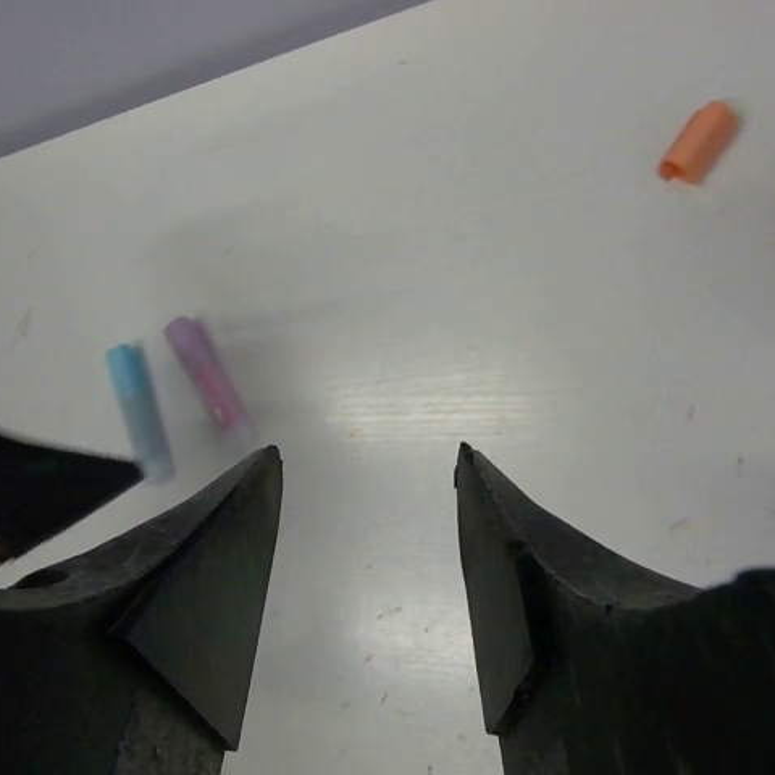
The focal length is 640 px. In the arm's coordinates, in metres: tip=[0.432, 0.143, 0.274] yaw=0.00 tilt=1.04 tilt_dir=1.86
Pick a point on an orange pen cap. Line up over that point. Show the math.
Orange pen cap: at (711, 128)
Where the gripper would land: (574, 452)
Gap right in the image: about 0.081 m
Gap up in the image: about 0.175 m
Image right, in the arm's axes = (cos(yaw), sin(yaw)) = (cos(0.00), sin(0.00)) = (1.000, 0.000)
Image up, in the arm's axes = (-sin(yaw), cos(yaw)) = (0.000, 1.000)
Move = gap right * image right + gap up * image up = 0.081 * (1.000, 0.000) + 0.175 * (0.000, 1.000) = (0.081, 0.175) m
Target = tip + move = (0.432, 0.143) + (0.081, 0.175) = (0.513, 0.318) m
Distance to move = sqrt(0.081^2 + 0.175^2) = 0.193 m
Already lined up (within 0.02 m)? 0.193 >= 0.02, so no
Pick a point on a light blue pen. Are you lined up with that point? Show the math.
Light blue pen: at (126, 362)
Where the gripper would land: (574, 452)
Gap right in the image: about -0.350 m
Gap up in the image: about 0.070 m
Image right, in the arm's axes = (cos(yaw), sin(yaw)) = (cos(0.00), sin(0.00)) = (1.000, 0.000)
Image up, in the arm's axes = (-sin(yaw), cos(yaw)) = (0.000, 1.000)
Move = gap right * image right + gap up * image up = -0.350 * (1.000, 0.000) + 0.070 * (0.000, 1.000) = (-0.350, 0.070) m
Target = tip + move = (0.432, 0.143) + (-0.350, 0.070) = (0.082, 0.213) m
Distance to move = sqrt((-0.350)^2 + 0.070^2) = 0.357 m
Lined up (within 0.02 m)? 0.357 >= 0.02, so no
